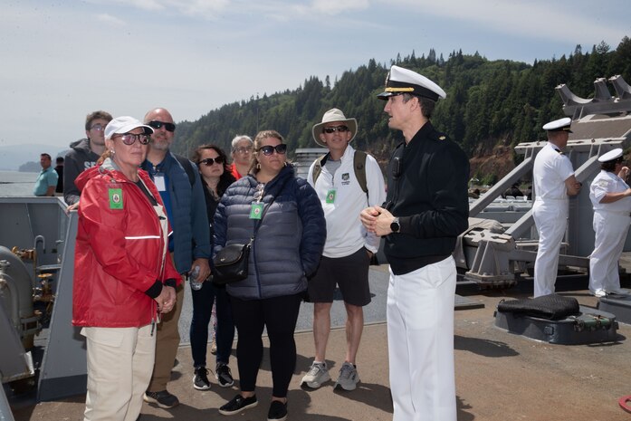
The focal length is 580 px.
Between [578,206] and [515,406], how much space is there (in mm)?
5799

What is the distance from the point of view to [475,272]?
7.79m

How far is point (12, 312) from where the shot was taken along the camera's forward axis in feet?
15.1

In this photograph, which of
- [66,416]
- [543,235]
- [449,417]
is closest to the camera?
[449,417]

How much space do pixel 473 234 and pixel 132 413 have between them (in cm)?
592

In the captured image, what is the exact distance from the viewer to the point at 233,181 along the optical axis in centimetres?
498

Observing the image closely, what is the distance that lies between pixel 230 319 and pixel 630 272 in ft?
24.8

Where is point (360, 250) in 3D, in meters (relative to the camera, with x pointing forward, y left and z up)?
(4.47, -0.35, -0.31)

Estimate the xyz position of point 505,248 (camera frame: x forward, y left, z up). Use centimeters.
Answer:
(767, -251, -50)

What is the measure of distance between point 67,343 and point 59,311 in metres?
0.25

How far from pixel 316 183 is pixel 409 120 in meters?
1.73

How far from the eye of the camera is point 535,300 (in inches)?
235

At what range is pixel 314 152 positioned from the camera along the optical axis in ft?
51.7

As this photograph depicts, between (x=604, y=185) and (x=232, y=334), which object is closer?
(x=232, y=334)

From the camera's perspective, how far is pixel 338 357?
5160 mm

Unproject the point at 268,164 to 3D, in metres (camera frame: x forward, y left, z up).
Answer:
(3.90, 0.32, 0.31)

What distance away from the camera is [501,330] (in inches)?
239

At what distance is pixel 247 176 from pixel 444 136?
5.27ft

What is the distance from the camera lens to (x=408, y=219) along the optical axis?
2795 millimetres

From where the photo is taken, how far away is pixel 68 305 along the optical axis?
13.2 ft

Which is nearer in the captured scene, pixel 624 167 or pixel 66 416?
pixel 66 416

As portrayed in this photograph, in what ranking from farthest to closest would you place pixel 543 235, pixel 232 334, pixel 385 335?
pixel 543 235 → pixel 385 335 → pixel 232 334

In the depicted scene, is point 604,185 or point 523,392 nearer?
point 523,392
